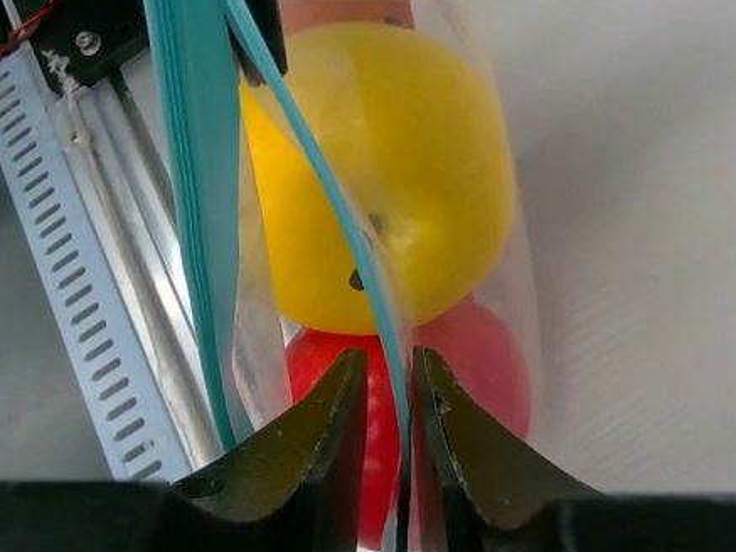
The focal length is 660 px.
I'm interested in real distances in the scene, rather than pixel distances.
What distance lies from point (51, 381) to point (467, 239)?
26.8cm

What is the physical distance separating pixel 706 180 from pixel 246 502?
252 mm

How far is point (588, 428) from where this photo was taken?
0.26 meters

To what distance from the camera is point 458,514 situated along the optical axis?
6.3cm

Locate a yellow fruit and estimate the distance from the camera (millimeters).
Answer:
(405, 180), 154 millimeters

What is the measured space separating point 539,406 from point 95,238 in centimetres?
24.1

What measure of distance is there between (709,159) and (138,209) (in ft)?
0.90

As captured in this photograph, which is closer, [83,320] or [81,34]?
[83,320]

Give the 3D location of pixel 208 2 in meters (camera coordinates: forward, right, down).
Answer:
(0.080, -0.019, -0.033)

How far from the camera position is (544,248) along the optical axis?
0.910 feet

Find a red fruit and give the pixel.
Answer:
(480, 366)

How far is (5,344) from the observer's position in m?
0.36

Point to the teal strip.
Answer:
[186, 113]

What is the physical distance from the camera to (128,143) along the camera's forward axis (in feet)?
1.18

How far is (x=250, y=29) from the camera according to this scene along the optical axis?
0.08m

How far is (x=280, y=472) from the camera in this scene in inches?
3.16

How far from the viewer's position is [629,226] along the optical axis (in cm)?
26.8

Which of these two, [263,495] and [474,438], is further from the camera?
[474,438]

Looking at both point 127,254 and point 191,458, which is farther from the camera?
point 127,254

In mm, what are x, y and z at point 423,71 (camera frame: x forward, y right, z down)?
(155, 13, -48)
